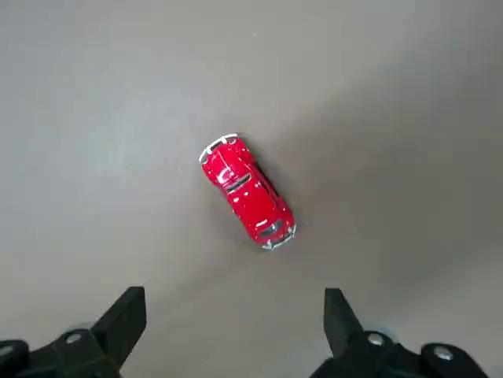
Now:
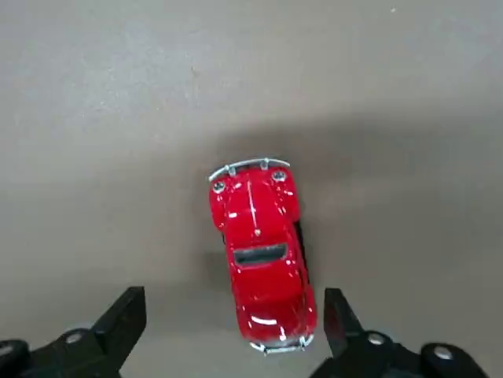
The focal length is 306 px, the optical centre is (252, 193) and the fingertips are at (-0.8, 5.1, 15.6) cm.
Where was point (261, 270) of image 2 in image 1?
[241, 189]
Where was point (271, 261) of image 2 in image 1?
[244, 183]
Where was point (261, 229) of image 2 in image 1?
[233, 171]
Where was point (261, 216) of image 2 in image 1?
[231, 165]
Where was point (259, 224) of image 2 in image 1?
[232, 169]
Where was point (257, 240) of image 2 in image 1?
[234, 177]
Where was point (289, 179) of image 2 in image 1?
[240, 142]
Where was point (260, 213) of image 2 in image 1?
[230, 164]
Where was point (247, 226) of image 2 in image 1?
[226, 173]
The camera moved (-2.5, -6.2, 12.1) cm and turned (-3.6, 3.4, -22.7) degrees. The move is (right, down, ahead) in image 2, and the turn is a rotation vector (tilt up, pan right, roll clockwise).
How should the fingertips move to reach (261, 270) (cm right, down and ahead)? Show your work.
In image 1: (241, 189)
Lens distortion: small
Corrected for the turn = (241, 189) rotated by (3.6, -3.4, 22.7) degrees = (229, 163)
Shift in y = 163 - 270 = -107 px
Pixels from centre = 163 - 193 = -30 px
Depth = (focal length * move down - pixels from centre * move ahead) / shift = (306 * (-6.2) - (-30) * 12.1) / (-107) = (-1897.2 - (-363)) / (-107) = -1534.2 / (-107) = 14.3 cm
Right of the camera = (x - centre x) * depth / focal length = (261 - 252) * 14.3 / 306 = 0.4 cm
Down from the camera = (y - centre y) * depth / focal length = (270 - 193) * 14.3 / 306 = 3.6 cm
Offset = (right, down, depth) - fingertips = (0.4, 3.6, 14.3) - (-0.8, 5.1, 15.6) = (1.2, -1.5, -1.3) cm
Between the fingers? maybe
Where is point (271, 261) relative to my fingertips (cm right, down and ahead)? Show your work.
In image 1: (244, 183)
Lens distortion: small
Corrected for the turn = (244, 183) rotated by (3.6, -3.4, 22.7) degrees = (234, 158)
Shift in y = 158 - 261 = -103 px
Pixels from centre = 158 - 193 = -35 px
Depth = (focal length * move down - pixels from centre * move ahead) / shift = (306 * (-6.2) - (-35) * 12.1) / (-103) = (-1897.2 - (-423.5)) / (-103) = -1473.7 / (-103) = 14.3 cm
Right of the camera = (x - centre x) * depth / focal length = (271 - 252) * 14.3 / 306 = 0.9 cm
Down from the camera = (y - centre y) * depth / focal length = (261 - 193) * 14.3 / 306 = 3.2 cm
Offset = (right, down, depth) - fingertips = (0.9, 3.2, 14.3) - (-0.8, 5.1, 15.6) = (1.7, -1.9, -1.3) cm
Between the fingers? no
